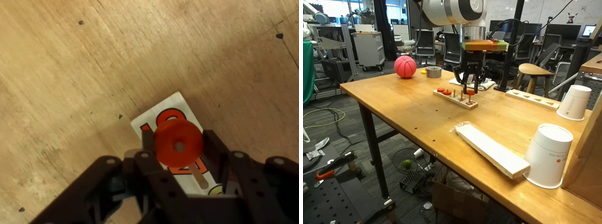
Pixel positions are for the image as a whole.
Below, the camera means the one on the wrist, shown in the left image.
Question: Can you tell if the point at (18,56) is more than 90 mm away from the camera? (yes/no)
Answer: yes

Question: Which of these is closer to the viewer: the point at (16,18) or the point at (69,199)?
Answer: The point at (69,199), it seems.

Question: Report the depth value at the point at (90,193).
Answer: Roughly 93 mm from the viewpoint.

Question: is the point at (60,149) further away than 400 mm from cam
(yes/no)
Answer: no

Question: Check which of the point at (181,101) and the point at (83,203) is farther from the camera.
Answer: The point at (181,101) is further away.

